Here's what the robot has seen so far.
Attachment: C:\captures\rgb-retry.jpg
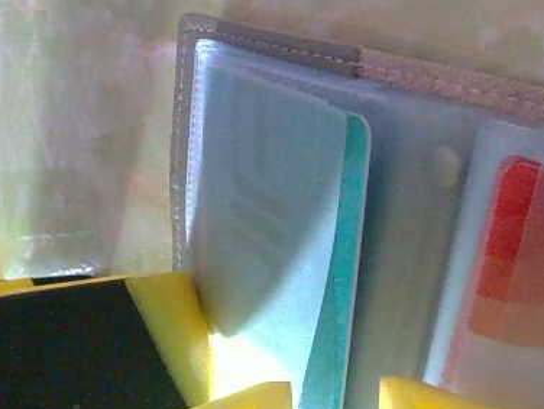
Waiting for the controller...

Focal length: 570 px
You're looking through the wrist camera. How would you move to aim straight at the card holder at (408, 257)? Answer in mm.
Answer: right by 13 mm; up by 18 mm
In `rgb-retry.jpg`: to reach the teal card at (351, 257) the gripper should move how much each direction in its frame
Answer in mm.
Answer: right by 3 mm; up by 15 mm; forward by 22 mm
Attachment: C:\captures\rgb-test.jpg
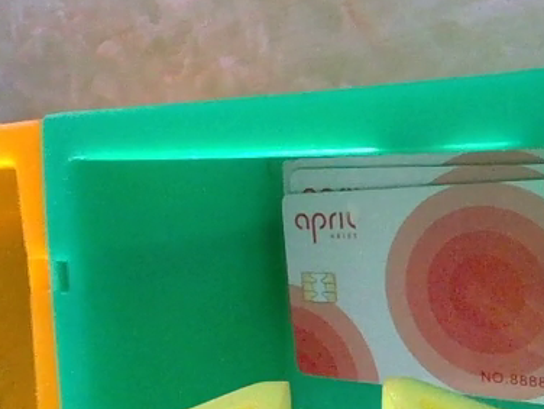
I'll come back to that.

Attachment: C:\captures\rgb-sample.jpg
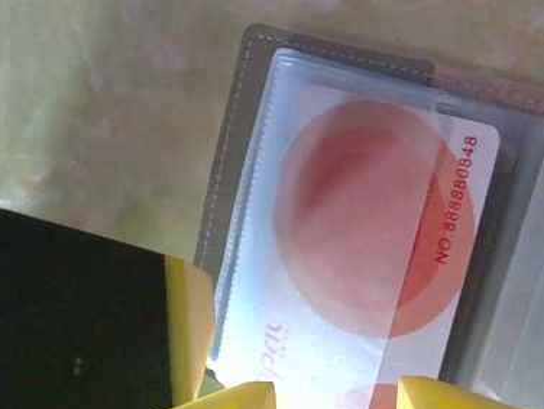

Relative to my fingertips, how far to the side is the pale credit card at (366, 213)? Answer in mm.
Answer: right by 7 mm
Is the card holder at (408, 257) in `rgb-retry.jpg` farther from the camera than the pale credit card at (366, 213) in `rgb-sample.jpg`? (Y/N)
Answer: N
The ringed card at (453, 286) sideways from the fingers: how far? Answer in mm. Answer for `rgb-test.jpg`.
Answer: right by 31 mm
